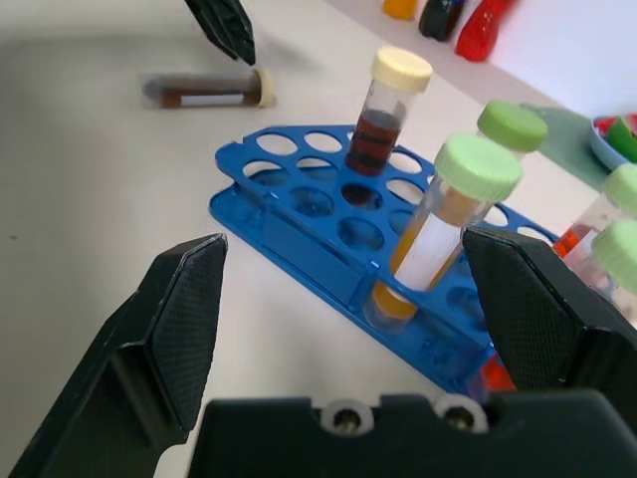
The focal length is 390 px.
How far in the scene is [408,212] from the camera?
253mm

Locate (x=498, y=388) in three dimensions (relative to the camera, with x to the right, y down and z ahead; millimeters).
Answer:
(89, 72, 190)

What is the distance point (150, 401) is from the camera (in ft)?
0.213

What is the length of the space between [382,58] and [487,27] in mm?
544

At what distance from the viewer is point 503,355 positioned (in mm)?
83

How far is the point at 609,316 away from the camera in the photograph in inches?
2.43

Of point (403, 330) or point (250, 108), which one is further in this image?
point (250, 108)

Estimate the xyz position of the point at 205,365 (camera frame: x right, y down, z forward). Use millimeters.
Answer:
(-23, 26, 82)

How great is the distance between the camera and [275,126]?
28.0cm

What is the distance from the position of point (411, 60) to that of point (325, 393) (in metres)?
0.189

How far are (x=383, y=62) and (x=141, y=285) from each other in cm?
19.0

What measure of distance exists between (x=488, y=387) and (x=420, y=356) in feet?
0.118

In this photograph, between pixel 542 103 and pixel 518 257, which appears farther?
pixel 542 103

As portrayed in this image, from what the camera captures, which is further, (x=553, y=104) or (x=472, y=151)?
(x=553, y=104)

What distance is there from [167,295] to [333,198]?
17.6cm

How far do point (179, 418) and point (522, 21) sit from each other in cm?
74.3

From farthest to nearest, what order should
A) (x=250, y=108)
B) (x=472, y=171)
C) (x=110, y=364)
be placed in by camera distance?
(x=250, y=108)
(x=472, y=171)
(x=110, y=364)

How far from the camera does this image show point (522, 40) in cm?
61.8

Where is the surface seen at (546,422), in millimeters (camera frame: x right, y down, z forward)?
(28, 22, 47)

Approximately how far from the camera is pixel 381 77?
8.60 inches

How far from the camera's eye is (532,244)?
0.261 feet

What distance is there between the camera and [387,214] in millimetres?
242

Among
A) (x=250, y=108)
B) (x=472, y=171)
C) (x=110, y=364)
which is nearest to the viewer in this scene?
(x=110, y=364)
